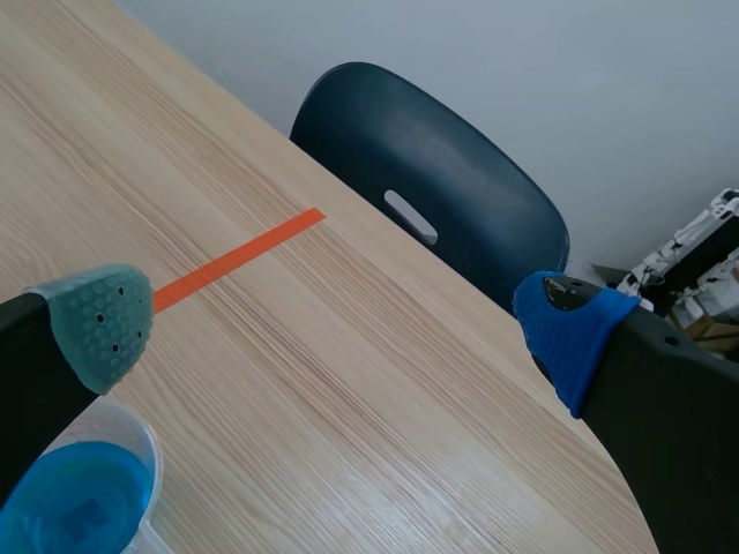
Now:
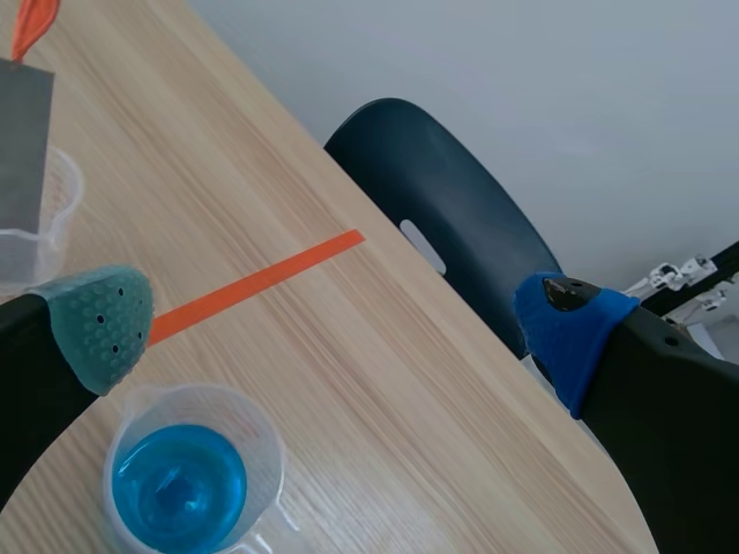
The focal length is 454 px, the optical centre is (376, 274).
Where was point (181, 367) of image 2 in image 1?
hidden
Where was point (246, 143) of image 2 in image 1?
[189, 139]
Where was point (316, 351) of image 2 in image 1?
[263, 343]
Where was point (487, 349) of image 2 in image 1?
[477, 315]
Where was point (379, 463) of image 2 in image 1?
[336, 458]
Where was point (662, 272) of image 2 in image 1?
[724, 200]
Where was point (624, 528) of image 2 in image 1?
hidden
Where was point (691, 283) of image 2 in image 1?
out of view
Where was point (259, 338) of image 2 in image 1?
[195, 338]
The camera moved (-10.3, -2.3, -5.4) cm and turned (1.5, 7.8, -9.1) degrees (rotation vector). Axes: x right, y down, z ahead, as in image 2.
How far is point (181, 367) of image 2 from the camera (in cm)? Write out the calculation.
In image 1: hidden, so can't triangulate
Depth by eye ≈ 35.6 cm
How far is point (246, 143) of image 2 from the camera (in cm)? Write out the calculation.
In image 1: (189, 139)
Lens distortion: small
Corrected for the turn = (189, 139) rotated by (-1.5, -7.8, 9.1) degrees = (139, 109)
Disparity in x = 139 - 246 = -107 px
Pixels from centre = 139 - 376 = -237 px
Depth = (focal length · move right - pixels from centre · move ahead) / disparity = (454 · (-10.3) - (-237) · (-5.4)) / (-107) = (-4676.2 - 1279.8) / (-107) = -5956 / (-107) = 55.7 cm
